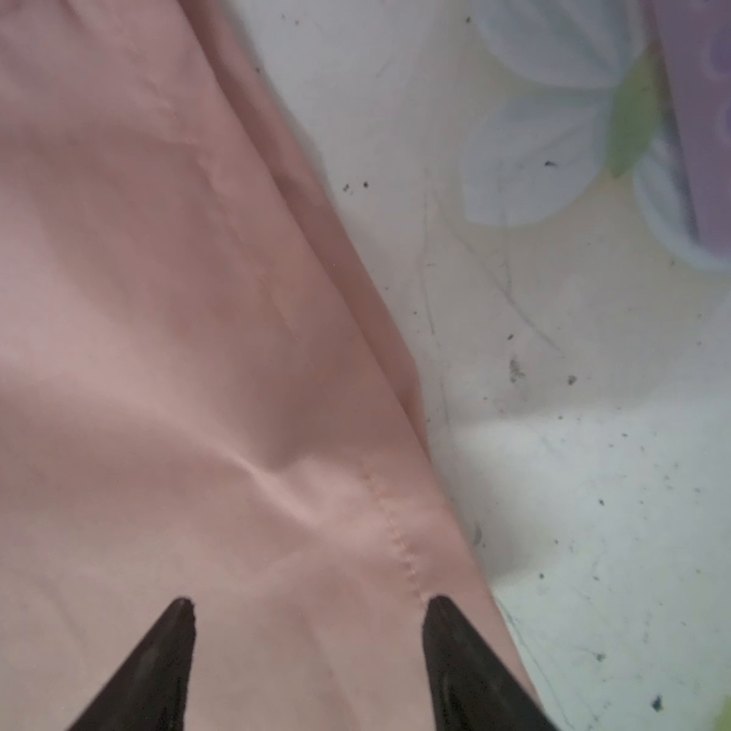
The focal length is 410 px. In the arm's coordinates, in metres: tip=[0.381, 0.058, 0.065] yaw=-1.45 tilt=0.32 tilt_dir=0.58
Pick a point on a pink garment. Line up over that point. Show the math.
Pink garment: pixel (80, 407)
Going straight down, the gripper lands at: (328, 505)
Error right in the picture ≈ -0.076 m
Error up in the picture ≈ 0.037 m
Picture right, in the arm's axes = (cos(yaw), sin(yaw)) = (cos(-1.45), sin(-1.45)) = (0.121, -0.993)
Picture up, in the arm's axes = (-sin(yaw), cos(yaw)) = (0.993, 0.121)
Move = error right × picture right + error up × picture up = -0.076 × (0.121, -0.993) + 0.037 × (0.993, 0.121) = (0.028, 0.080) m
New position = tip + move = (0.381, 0.058) + (0.028, 0.080) = (0.409, 0.138) m
Length of the move = √(0.028² + 0.080²) = 0.085 m
Lined up before the move (within 0.02 m)? 0.085 ≥ 0.02, so no
